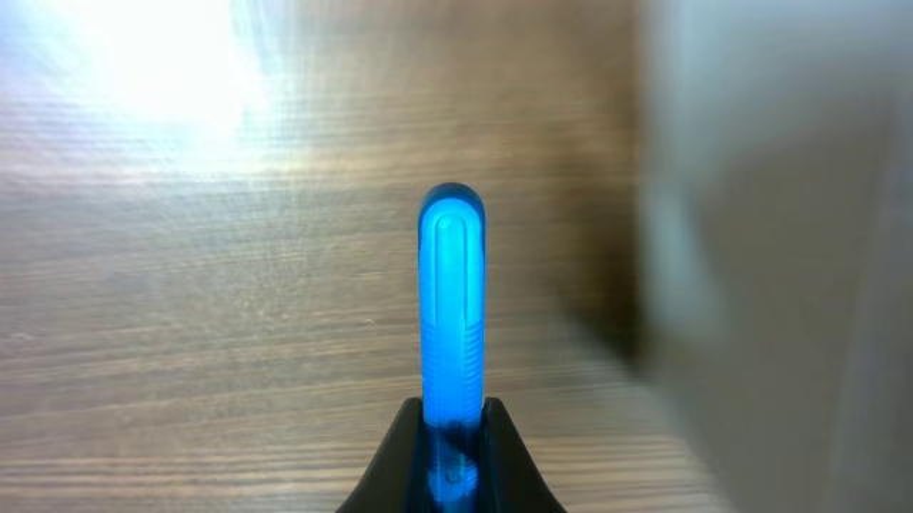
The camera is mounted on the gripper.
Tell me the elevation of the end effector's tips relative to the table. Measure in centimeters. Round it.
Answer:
9 centimetres
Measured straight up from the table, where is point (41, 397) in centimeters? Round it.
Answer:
0 centimetres
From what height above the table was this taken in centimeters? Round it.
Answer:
16 centimetres
